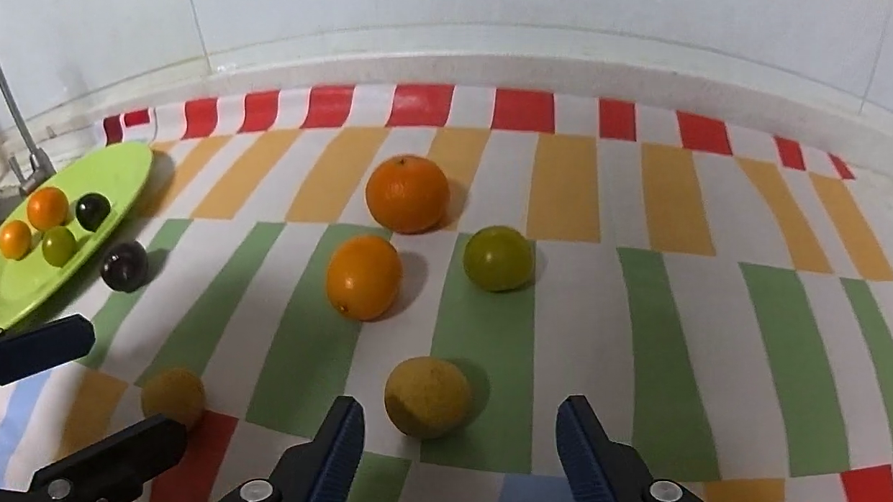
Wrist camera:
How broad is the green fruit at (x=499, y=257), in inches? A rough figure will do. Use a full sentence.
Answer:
To grasp the green fruit at (x=499, y=257), the gripper must open about 1 in.
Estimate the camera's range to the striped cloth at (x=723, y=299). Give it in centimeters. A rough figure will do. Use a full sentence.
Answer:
The striped cloth at (x=723, y=299) has a depth from the camera of 18 cm.
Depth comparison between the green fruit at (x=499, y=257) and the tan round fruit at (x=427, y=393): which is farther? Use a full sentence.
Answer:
Measured from the camera, the farther of the green fruit at (x=499, y=257) and the tan round fruit at (x=427, y=393) is the green fruit.
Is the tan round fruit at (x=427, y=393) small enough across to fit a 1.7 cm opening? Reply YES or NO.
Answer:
NO.
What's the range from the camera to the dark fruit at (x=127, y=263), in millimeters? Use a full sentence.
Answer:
The dark fruit at (x=127, y=263) lies at roughly 193 mm from the camera.
